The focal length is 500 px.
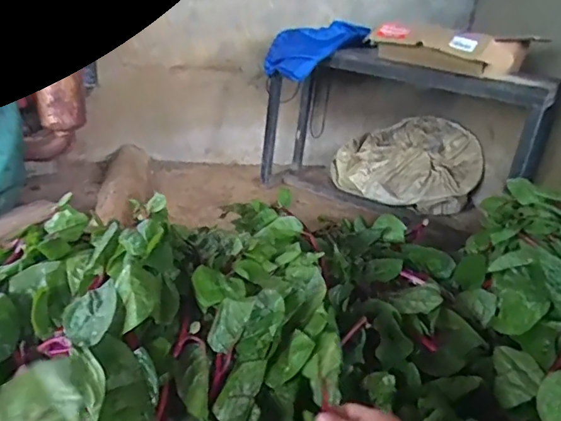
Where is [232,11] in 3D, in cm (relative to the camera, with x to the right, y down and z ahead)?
(-14.1, -59.1, 149.3)

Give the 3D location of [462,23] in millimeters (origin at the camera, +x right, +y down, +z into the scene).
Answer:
(596, -610, 1640)

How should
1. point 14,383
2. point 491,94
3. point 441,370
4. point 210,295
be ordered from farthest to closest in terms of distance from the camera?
1. point 491,94
2. point 441,370
3. point 210,295
4. point 14,383

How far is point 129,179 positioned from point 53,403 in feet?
3.643

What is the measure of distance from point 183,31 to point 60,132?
0.525m

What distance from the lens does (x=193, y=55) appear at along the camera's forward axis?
1539 millimetres

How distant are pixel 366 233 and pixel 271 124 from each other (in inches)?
26.60

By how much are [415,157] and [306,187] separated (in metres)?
0.341

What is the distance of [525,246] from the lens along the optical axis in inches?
26.29

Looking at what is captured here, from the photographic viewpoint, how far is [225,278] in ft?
1.879

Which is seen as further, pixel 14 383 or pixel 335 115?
pixel 335 115

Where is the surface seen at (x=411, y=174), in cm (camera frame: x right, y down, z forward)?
(38.7, -10.7, 148.5)

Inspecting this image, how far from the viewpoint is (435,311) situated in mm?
688

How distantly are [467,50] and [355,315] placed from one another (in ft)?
2.130

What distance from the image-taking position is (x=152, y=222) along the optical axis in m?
0.580

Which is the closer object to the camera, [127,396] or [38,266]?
[127,396]

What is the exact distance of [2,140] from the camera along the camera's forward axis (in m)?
1.122

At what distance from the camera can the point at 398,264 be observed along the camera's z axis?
78.9 cm

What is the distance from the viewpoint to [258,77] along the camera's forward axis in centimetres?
158.1

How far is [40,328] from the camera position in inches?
20.19

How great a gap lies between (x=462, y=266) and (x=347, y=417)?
38.5 cm

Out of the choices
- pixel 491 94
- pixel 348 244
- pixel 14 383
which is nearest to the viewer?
pixel 14 383

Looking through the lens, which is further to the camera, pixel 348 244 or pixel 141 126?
pixel 141 126
